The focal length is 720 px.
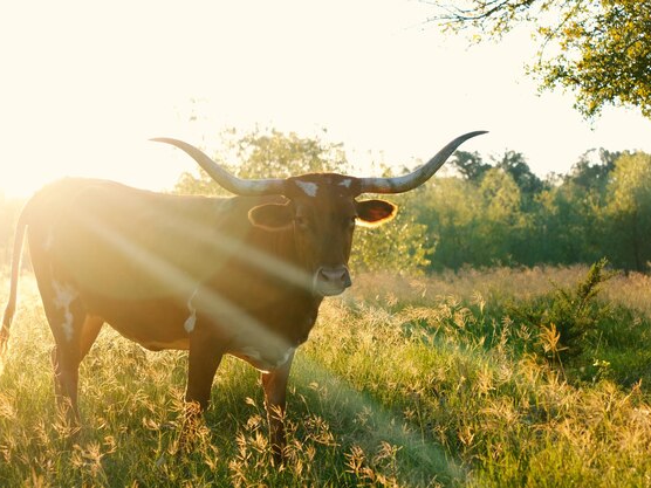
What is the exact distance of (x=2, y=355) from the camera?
6.10 metres

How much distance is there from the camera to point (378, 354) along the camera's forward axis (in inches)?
266

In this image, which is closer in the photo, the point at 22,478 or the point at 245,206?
the point at 22,478

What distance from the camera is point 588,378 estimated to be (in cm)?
853

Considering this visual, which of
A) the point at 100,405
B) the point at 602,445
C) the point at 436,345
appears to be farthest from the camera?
the point at 436,345

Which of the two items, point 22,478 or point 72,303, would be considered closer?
point 22,478

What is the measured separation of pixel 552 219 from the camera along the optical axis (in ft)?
188

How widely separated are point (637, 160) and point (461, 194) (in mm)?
13837

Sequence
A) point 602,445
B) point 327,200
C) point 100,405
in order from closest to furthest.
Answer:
point 602,445 → point 327,200 → point 100,405

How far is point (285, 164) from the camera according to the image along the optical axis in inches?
842

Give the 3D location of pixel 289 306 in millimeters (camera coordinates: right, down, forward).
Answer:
(-255, 443, 5130)

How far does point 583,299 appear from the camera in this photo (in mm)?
7478

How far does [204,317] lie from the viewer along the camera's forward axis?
200 inches

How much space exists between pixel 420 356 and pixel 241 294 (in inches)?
95.2

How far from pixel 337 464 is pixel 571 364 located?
3.77m

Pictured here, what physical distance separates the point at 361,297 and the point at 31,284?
251 inches

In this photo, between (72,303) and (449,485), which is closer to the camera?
(449,485)

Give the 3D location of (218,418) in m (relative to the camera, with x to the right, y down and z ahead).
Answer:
(-0.86, 1.39, 5.72)

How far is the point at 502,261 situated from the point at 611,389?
52.2m

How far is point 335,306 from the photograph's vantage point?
9.68 metres

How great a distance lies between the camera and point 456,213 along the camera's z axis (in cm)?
5741

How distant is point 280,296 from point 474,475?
178cm

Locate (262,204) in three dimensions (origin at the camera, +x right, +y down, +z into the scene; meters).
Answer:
(-0.45, -0.29, 5.19)
